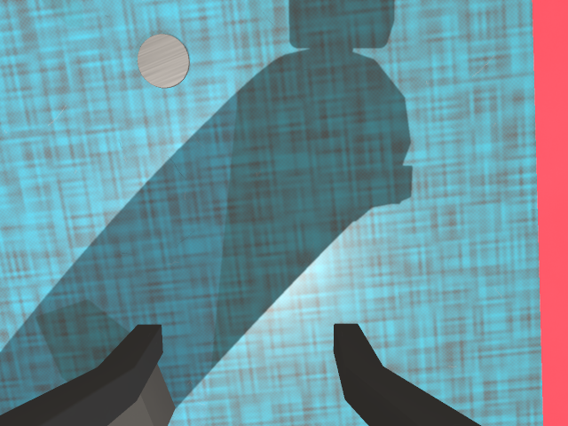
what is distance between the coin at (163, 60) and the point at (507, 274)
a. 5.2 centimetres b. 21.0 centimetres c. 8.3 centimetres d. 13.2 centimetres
b.
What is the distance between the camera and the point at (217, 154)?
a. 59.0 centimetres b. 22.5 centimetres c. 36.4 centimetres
b.
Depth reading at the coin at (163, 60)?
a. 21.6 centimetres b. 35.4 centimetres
a.
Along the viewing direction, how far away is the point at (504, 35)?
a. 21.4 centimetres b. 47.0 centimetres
a.
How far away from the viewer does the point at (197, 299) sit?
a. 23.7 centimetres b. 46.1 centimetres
a.
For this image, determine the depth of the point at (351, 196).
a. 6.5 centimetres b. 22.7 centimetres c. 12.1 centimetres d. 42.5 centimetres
b.
